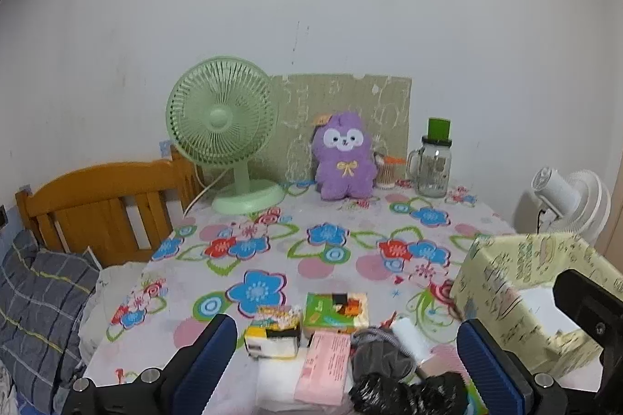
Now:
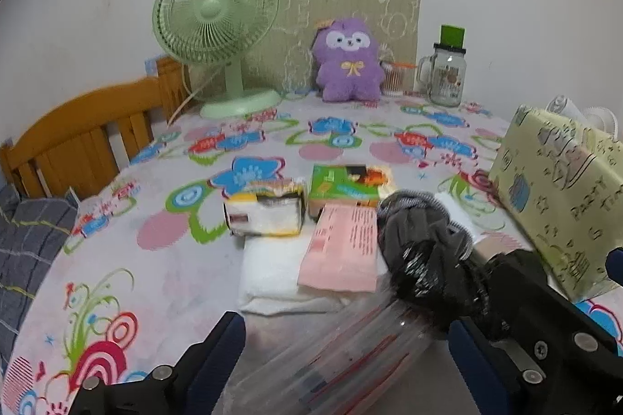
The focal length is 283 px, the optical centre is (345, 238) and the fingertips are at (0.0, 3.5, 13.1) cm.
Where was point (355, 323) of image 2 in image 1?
out of view
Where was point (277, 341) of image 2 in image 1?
out of view
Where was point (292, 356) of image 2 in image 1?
out of view
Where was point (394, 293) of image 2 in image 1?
[352, 406]
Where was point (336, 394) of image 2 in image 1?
out of view
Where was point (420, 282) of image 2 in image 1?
[366, 402]
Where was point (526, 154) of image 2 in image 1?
[475, 284]
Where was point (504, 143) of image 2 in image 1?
[462, 270]
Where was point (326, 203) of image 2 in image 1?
[315, 330]
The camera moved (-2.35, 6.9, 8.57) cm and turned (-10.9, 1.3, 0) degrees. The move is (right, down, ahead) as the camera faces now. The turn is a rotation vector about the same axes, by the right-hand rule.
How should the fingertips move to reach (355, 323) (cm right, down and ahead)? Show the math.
Same point in image 1: out of view, so can't triangulate
Depth by eye ≈ 14.9 cm
Right of the camera = (x − centre x) × depth ÷ focal length = (355 − 345) × 14.9 ÷ 283 = 0.5 cm
Down from the camera = (y − centre y) × depth ÷ focal length = (323 − 238) × 14.9 ÷ 283 = 4.5 cm
Offset = (right, down, depth) − fingertips = (0.5, 4.5, 14.9) − (0.0, 3.5, 13.1) = (0.5, 1.0, 1.8) cm
Would closing now pinch that exact spot? maybe
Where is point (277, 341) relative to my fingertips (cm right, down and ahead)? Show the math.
Same point in image 1: out of view, so can't triangulate
Depth by eye ≈ 14.8 cm
Right of the camera ≈ -3.8 cm
Down from the camera ≈ 5.8 cm
Offset = (right, down, depth) − fingertips = (-3.8, 5.8, 14.8) − (0.0, 3.5, 13.1) = (-3.8, 2.3, 1.7) cm
Would closing now pinch that exact spot? no
